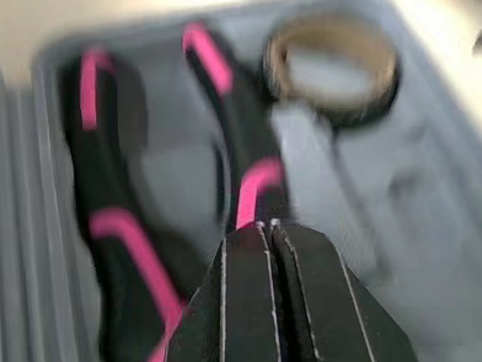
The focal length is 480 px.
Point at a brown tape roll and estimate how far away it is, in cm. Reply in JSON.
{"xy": [348, 36], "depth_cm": 15.5}
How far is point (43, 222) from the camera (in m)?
0.121
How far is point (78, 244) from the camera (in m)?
0.120
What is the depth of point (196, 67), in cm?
14.9
